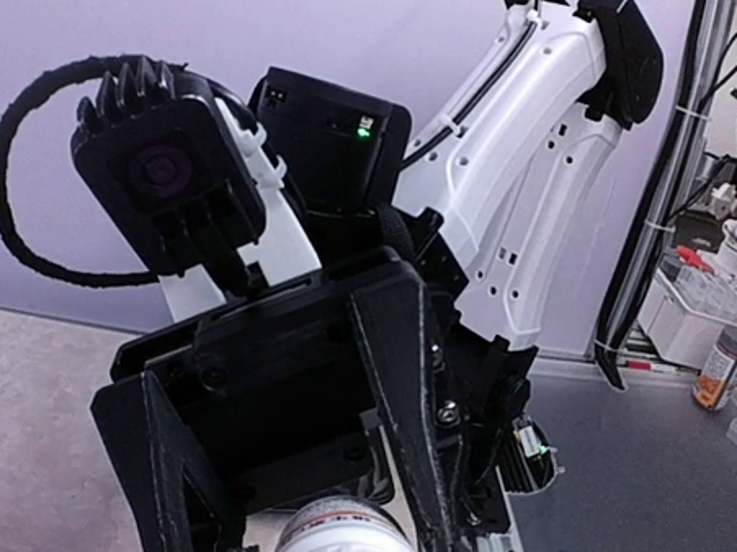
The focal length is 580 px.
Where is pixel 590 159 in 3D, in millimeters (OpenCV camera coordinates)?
(159, -83, 388)

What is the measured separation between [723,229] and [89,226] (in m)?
1.29

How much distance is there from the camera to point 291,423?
172 mm

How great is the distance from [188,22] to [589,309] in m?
0.59

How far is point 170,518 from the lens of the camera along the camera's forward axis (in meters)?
0.12

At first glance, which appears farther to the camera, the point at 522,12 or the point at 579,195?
the point at 579,195

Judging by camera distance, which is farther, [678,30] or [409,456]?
[678,30]

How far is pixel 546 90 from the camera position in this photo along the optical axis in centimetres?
31.7

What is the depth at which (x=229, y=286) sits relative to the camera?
0.18 meters

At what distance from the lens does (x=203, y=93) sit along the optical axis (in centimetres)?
12.2

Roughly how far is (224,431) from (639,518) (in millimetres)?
481

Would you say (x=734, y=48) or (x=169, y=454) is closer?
(x=169, y=454)

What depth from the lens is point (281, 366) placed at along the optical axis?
0.539ft

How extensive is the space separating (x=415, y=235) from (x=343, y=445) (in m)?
0.14

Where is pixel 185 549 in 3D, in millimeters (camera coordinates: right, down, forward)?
(-41, 63, 118)

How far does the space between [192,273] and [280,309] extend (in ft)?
0.11

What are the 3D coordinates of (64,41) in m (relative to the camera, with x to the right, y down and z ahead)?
(-0.335, -0.264, 0.545)

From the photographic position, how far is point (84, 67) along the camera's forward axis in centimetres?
13.7

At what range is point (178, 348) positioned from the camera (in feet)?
0.57

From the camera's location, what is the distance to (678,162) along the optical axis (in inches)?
24.20

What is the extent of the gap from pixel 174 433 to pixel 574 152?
1.100 feet

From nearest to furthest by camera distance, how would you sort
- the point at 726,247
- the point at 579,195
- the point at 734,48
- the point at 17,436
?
the point at 579,195
the point at 17,436
the point at 734,48
the point at 726,247

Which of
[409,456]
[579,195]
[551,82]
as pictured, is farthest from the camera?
[579,195]
